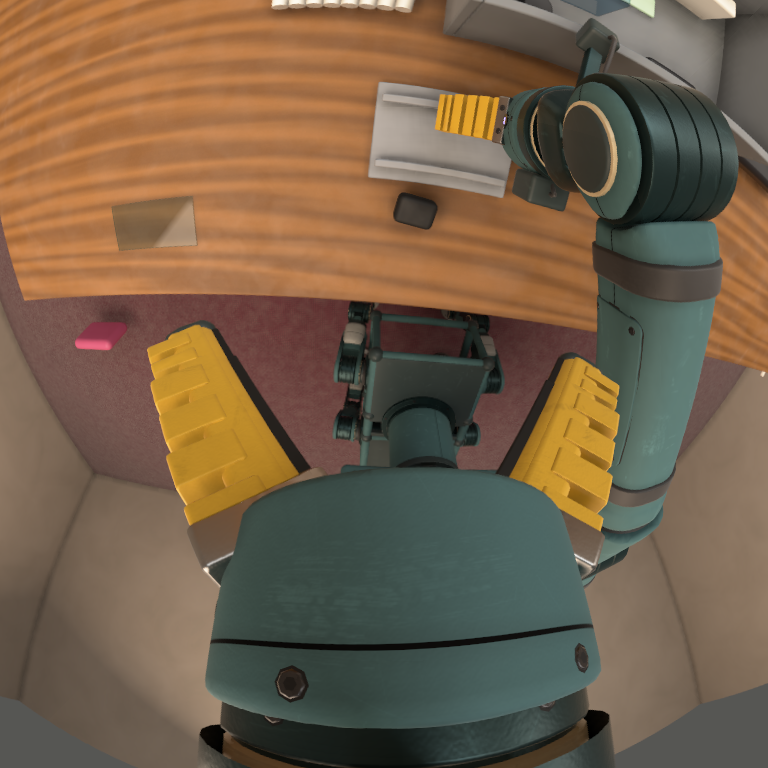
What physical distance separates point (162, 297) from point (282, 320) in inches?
20.23

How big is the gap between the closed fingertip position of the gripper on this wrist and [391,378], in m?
0.70

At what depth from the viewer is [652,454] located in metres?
0.15

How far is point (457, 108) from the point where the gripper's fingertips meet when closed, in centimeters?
24.0

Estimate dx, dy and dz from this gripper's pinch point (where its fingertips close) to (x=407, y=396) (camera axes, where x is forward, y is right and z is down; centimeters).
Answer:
(74.1, 5.5, 3.5)

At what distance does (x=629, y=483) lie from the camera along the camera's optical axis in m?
0.17

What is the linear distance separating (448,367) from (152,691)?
2.22 meters

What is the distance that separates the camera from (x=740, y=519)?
132.5cm

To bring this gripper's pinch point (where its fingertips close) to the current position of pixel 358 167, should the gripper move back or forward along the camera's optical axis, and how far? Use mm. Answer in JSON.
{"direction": "forward", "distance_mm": 184}

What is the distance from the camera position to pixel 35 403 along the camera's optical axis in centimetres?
143.0

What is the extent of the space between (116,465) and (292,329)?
1.84m

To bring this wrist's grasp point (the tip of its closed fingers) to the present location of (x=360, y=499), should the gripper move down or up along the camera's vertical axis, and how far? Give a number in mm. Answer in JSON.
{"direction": "down", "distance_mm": 19}

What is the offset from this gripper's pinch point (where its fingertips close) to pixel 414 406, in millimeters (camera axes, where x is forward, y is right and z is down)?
(738, 72, 59)

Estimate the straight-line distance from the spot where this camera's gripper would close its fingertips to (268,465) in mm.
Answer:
63

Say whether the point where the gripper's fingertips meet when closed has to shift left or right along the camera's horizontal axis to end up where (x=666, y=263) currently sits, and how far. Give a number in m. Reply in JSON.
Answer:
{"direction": "right", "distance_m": 0.112}

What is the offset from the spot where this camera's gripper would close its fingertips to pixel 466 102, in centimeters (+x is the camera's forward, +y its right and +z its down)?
(9.3, 6.3, -21.7)

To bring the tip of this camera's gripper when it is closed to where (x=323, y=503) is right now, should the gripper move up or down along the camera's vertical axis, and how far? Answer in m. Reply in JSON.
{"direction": "down", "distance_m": 0.020}

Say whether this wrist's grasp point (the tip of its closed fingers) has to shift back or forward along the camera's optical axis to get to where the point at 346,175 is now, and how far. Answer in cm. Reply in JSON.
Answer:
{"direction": "forward", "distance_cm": 18.9}

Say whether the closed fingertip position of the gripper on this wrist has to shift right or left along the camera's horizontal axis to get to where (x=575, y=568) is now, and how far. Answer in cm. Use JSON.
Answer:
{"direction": "right", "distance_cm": 2.8}

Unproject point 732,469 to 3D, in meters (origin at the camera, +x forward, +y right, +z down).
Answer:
(1.485, 2.325, 0.570)
